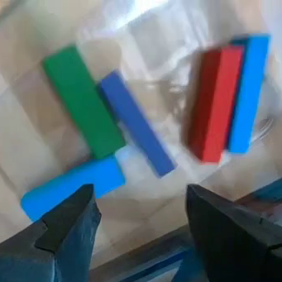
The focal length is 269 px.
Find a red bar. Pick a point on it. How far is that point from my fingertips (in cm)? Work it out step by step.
Where the fingertips would meet: at (145, 196), depth ≈ 10.9 cm
Red bar: at (215, 101), depth ≈ 16.7 cm
Forward = object depth − fingertip depth = 16.7 − 10.9 = 5.8 cm
Right of the fingertips ≈ 4.9 cm
Down from the fingertips ≈ -5.0 cm
Total distance = √(forward² + right² + down²) = √(5.8² + 4.9² + (-5.0)²) = 9.1 cm
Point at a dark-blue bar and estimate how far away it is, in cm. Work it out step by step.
Location: (136, 124)
Edges: (106, 77), (166, 173)
Size in pixels = √((166 − 106)² + (173 − 77)²) = 113 px
Real size ≈ 7.4 cm
Depth = focal length × real size / size in pixels = 269 × 7.4 / 113 = 17.6 cm
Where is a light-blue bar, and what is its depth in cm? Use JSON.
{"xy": [248, 80], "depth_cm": 16.4}
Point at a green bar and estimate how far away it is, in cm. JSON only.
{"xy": [84, 101], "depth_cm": 16.7}
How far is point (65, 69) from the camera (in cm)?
16.1
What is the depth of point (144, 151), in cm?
17.5
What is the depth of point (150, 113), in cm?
19.4
